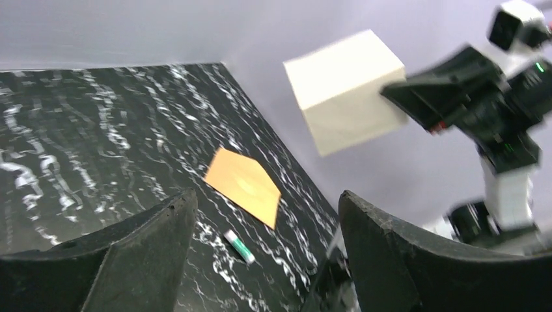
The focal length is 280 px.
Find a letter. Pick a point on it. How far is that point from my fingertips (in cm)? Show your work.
Where the fingertips would meet: pixel (266, 192), depth ≈ 14.9 cm
Letter: pixel (245, 186), depth ≈ 73.7 cm
Ahead = object depth − fingertip depth = 73.7 − 14.9 = 58.8 cm
Right of the fingertips ≈ -6.5 cm
Down from the fingertips ≈ 5.4 cm
Total distance = √(ahead² + right² + down²) = √(58.8² + (-6.5)² + 5.4²) = 59.4 cm
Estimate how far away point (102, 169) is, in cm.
49.7
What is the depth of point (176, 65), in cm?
81.4
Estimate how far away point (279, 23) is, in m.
0.922
